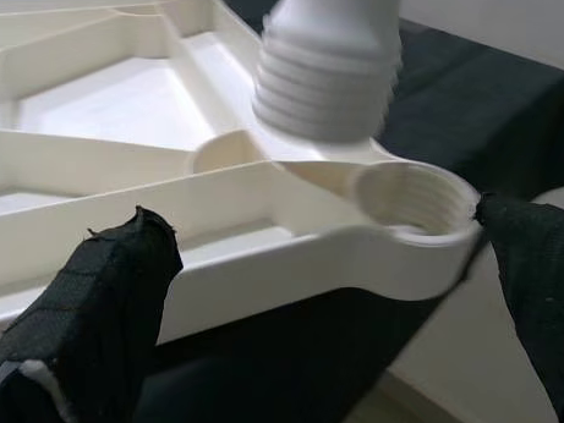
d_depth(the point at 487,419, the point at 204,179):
62 centimeters
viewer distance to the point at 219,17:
38 centimeters
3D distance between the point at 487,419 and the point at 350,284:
75 centimeters
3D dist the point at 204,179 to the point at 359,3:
8 centimeters
